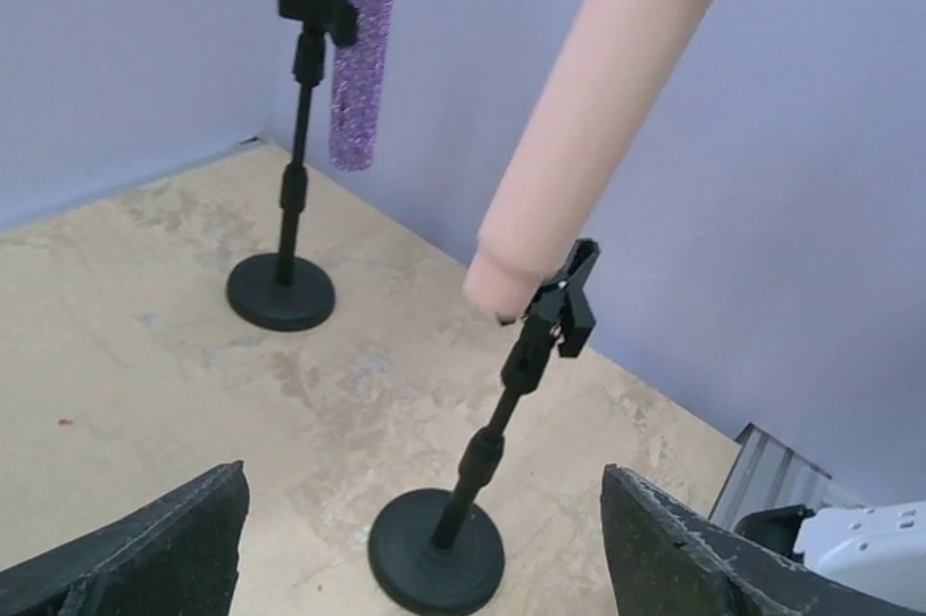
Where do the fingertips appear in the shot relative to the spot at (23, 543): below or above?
In the shot, the fingertips are above the spot at (23, 543).
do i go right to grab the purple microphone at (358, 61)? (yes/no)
No
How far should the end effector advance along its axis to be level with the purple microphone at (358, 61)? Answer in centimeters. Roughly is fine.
The purple microphone at (358, 61) is 43 centimeters ahead.
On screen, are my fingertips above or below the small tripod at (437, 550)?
In the picture, the fingertips are above the small tripod at (437, 550).
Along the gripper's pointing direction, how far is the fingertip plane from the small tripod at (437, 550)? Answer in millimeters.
I'd say 167 millimeters.
